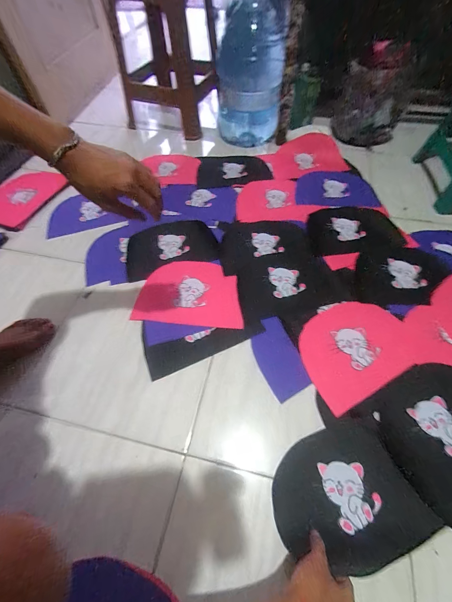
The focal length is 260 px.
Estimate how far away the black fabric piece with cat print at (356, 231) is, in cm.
82.7
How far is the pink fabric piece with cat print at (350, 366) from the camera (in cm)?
61.6
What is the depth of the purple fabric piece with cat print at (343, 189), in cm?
93.0
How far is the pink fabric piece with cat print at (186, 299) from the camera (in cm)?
70.7
